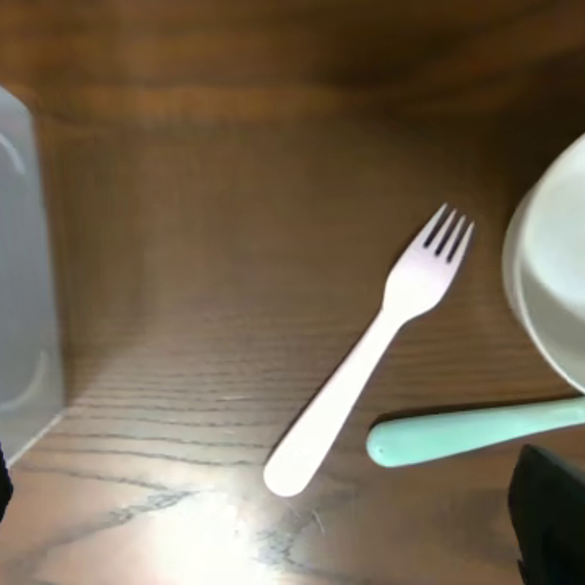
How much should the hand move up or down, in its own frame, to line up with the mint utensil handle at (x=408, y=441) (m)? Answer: down 0.099m
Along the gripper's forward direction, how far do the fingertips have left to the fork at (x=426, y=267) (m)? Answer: approximately 0.151m
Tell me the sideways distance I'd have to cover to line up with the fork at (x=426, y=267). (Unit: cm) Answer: right 7.9cm
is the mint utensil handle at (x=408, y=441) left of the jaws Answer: no
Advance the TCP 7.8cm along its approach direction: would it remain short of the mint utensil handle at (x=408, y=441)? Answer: yes
